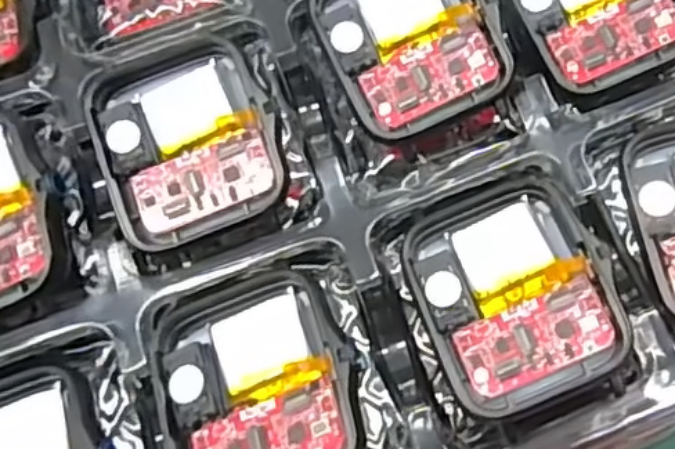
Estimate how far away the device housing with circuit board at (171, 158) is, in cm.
17.2
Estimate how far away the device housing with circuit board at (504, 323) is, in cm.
15.7
